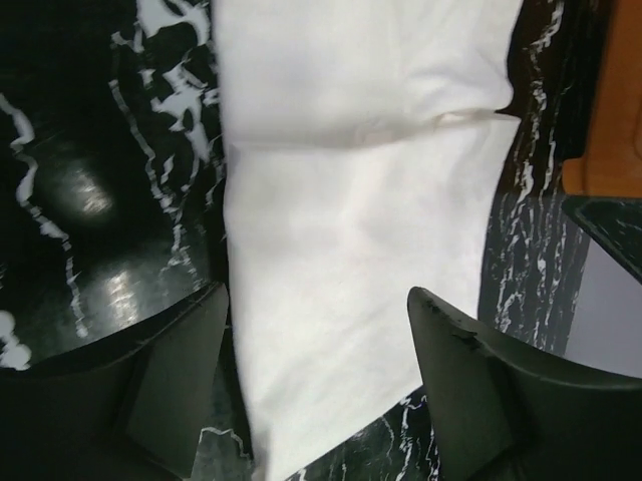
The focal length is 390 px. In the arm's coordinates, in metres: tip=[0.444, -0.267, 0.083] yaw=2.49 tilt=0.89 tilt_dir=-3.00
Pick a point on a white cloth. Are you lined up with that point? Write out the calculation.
White cloth: at (368, 144)
Spot straight below the gripper: (242, 258)
Error right in the image ≈ 0.081 m
Error up in the image ≈ 0.053 m
Image right, in the arm's axes = (cos(yaw), sin(yaw)) = (cos(2.49), sin(2.49)) = (-0.795, 0.606)
Image up, in the arm's axes = (-sin(yaw), cos(yaw)) = (-0.606, -0.795)
Move = error right × image right + error up × image up = 0.081 × (-0.795, 0.606) + 0.053 × (-0.606, -0.795) = (-0.097, 0.007) m
Goal = tip + move = (0.444, -0.267) + (-0.097, 0.007) = (0.347, -0.260) m
Distance to move = √((-0.097)² + 0.007²) = 0.097 m
Lined up (within 0.02 m)? 0.097 ≥ 0.02, so no
